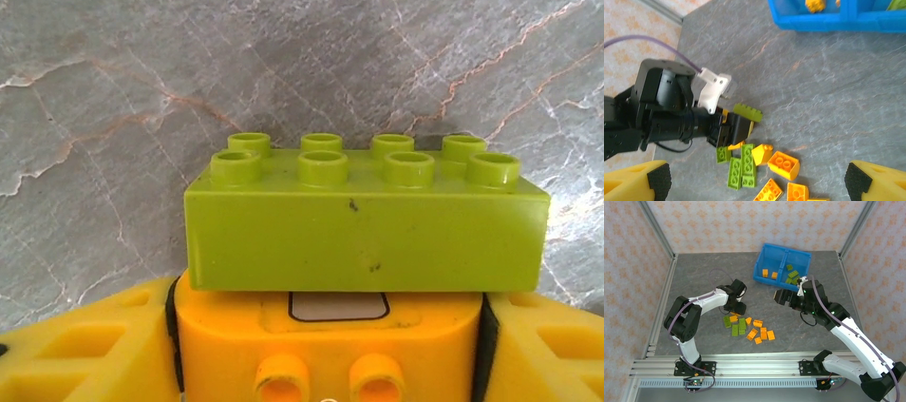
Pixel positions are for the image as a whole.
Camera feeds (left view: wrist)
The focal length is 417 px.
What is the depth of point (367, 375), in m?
0.066
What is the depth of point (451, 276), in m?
0.073
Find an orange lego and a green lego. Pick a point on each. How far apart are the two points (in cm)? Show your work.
Orange lego: at (327, 338), depth: about 6.8 cm
Green lego: at (366, 229), depth: about 7.1 cm
Difference in the image plane: about 1.9 cm
Depth difference = 7.1 - 6.8 = 0.3 cm
Total distance = sqrt(difference in the image plane^2 + depth difference^2) = sqrt(1.9^2 + 0.3^2) = 1.9 cm
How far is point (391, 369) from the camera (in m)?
0.067
